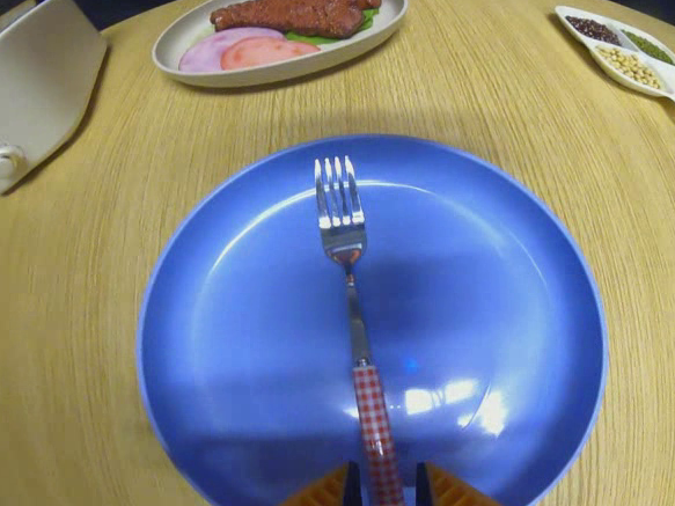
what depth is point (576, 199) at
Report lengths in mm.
186
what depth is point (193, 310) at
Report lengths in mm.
175
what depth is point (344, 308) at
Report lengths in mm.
171
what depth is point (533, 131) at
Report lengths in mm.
206
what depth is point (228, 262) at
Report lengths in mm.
183
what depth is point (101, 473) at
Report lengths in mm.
159
